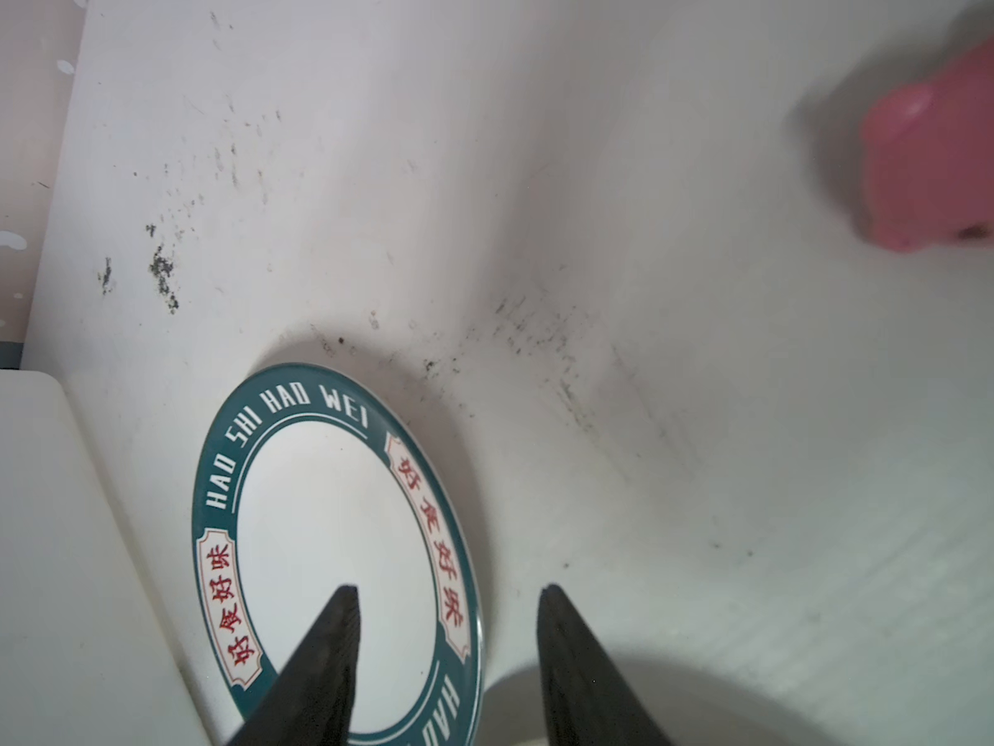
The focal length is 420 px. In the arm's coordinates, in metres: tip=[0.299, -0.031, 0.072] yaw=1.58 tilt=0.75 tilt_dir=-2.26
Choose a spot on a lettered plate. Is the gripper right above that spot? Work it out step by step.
Lettered plate: pixel (320, 498)
Going straight down, the gripper lands at: (544, 523)
Error right in the picture: about -0.111 m
Error up in the picture: about -0.009 m (measured in the arm's xy plane; from this camera angle, the point appears above the landing spot)
Picture right, in the arm's axes = (cos(yaw), sin(yaw)) = (cos(1.58), sin(1.58)) = (-0.009, 1.000)
Picture up, in the arm's axes = (-sin(yaw), cos(yaw)) = (-1.000, -0.009)
Move = error right * picture right + error up * picture up = -0.111 * (-0.009, 1.000) + (-0.009) * (-1.000, -0.009) = (0.010, -0.111) m
Target = tip + move = (0.299, -0.031) + (0.010, -0.111) = (0.309, -0.142) m
Length of the move = sqrt(0.010^2 + (-0.111)^2) = 0.111 m
Lined up (within 0.02 m)? 0.111 >= 0.02, so no
